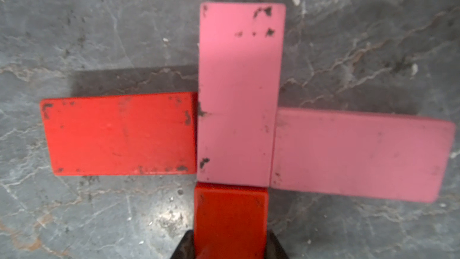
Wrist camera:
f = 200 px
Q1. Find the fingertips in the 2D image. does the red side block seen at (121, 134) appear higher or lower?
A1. The red side block seen at (121, 134) is higher in the 2D image.

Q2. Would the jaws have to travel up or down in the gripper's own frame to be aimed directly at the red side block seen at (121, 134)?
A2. Shift up.

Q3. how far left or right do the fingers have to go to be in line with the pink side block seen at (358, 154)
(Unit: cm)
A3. About 4.6 centimetres right, I think.

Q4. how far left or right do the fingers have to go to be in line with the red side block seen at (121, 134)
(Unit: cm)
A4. About 4.4 centimetres left, I think.

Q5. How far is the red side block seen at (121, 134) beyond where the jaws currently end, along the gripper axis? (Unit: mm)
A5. It's 6 millimetres.

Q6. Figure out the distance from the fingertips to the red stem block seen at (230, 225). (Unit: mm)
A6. Estimated at 23 millimetres.

